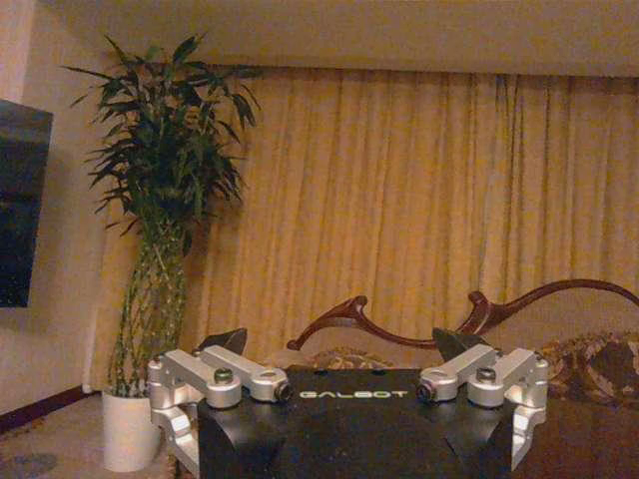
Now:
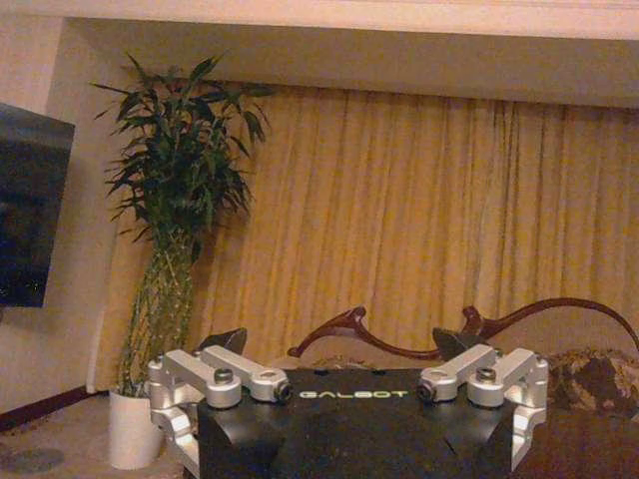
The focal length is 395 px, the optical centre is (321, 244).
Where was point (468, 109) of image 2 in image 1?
[469, 84]
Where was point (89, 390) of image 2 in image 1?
[85, 390]
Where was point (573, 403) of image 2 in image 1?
[589, 390]
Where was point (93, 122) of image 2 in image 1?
[72, 109]
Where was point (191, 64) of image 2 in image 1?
[173, 45]
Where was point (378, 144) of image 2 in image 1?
[375, 125]
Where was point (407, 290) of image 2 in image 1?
[410, 277]
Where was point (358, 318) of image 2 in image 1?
[360, 308]
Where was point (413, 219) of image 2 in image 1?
[414, 202]
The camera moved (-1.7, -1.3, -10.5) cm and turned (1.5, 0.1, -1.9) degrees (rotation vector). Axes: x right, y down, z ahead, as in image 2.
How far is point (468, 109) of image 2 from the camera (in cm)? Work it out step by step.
In image 1: (469, 84)
Lens distortion: small
Corrected for the turn = (469, 84) rotated by (-1.5, -0.1, 1.9) degrees = (472, 101)
Shift in y = 101 - 109 = -8 px, too small to triangulate
Depth ≈ 264.2 cm
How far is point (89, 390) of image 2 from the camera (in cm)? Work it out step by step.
In image 1: (85, 390)
Lens distortion: small
Corrected for the turn = (85, 390) rotated by (-1.5, -0.1, 1.9) degrees = (77, 394)
Shift in x = 77 - 89 = -12 px
Pixels from centre = 77 - 321 = -244 px
Depth = (focal length · move right - pixels from centre · move ahead) / shift = (395 · (-1.7) - (-244) · (-10.5)) / (-12) = (-671.5 - 2562) / (-12) = -3233.5 / (-12) = 269.5 cm
